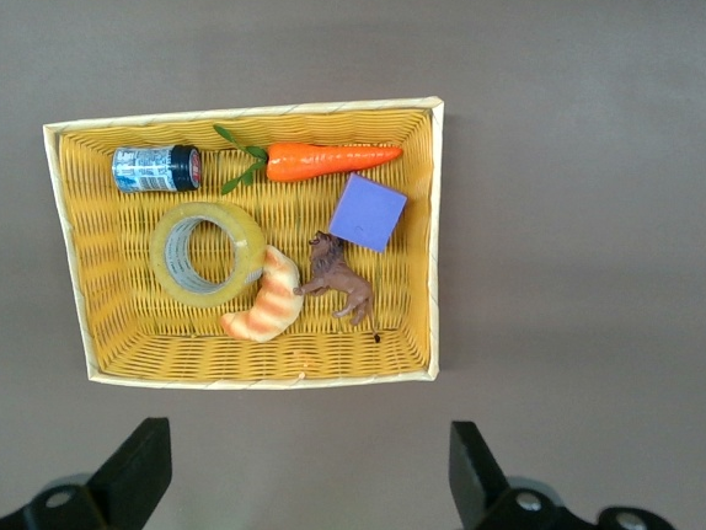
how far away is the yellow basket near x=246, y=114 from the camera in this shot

About 45.1 cm.

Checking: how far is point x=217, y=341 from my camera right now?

About 56.7 cm.

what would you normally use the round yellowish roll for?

sticking or sealing things

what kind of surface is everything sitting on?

it's all on a plain, smooth grey surface.

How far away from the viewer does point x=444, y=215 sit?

About 53.5 cm.

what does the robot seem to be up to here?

it looks like it's placing small items into a container or picking them out of it.

